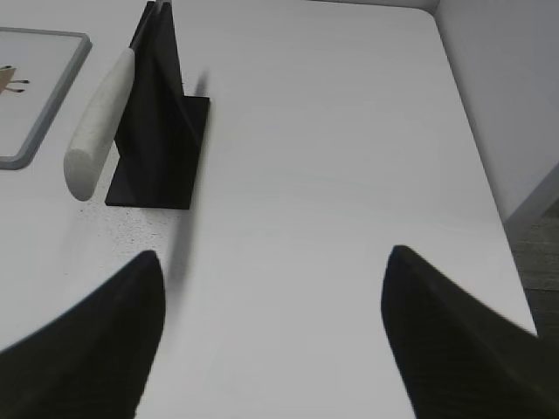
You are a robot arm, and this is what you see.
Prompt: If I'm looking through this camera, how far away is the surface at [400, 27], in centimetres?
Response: 60.9 centimetres.

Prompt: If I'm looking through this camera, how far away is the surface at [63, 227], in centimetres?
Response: 39.0 centimetres.

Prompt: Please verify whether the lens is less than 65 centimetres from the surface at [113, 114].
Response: Yes.

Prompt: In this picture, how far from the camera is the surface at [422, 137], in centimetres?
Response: 48.3 centimetres.

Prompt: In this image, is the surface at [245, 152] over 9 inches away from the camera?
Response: Yes.

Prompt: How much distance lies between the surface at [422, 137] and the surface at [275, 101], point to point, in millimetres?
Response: 173 millimetres.

